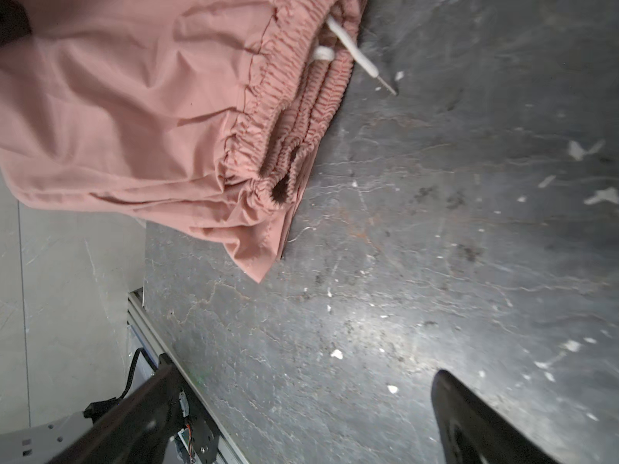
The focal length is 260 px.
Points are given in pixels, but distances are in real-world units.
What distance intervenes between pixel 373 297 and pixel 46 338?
2.276ft

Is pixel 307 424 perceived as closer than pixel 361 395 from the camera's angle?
No

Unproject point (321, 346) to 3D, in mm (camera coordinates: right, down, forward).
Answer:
(11, 101, 246)

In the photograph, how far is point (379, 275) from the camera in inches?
8.07

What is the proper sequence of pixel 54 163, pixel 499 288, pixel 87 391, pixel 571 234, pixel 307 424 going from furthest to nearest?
1. pixel 87 391
2. pixel 307 424
3. pixel 54 163
4. pixel 499 288
5. pixel 571 234

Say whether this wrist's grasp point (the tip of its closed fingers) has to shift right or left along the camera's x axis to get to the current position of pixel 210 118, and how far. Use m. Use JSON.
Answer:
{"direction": "left", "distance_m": 0.072}

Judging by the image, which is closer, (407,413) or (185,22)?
(185,22)

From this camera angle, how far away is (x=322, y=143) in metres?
0.23

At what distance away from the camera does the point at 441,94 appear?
0.17 m

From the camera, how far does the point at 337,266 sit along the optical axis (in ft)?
0.75

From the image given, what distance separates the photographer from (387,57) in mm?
193

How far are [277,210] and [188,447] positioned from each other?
1.355ft

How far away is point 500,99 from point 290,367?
27.3cm

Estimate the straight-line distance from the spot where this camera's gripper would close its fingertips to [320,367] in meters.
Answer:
0.17

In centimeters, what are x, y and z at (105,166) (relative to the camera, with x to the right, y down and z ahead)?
(-14.4, -4.3, 18.2)

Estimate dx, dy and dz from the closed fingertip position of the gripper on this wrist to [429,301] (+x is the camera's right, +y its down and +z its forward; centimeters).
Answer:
(8.5, -0.5, 8.7)

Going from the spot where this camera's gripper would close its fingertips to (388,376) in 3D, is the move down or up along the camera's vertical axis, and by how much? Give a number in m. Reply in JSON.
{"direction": "down", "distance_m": 0.055}

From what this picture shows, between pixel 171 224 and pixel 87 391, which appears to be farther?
pixel 87 391

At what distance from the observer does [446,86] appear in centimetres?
16.9

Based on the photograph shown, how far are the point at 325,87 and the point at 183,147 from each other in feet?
0.39

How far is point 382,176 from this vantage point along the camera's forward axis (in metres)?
0.20

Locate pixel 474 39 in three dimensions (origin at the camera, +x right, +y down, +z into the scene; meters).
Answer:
(0.100, -0.109, 0.158)

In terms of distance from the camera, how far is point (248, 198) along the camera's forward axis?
226 mm

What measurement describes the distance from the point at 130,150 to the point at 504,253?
0.25m

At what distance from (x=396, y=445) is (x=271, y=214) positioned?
0.20m

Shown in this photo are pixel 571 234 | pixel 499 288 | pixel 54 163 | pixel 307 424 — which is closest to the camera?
pixel 571 234

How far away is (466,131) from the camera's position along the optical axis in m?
0.16
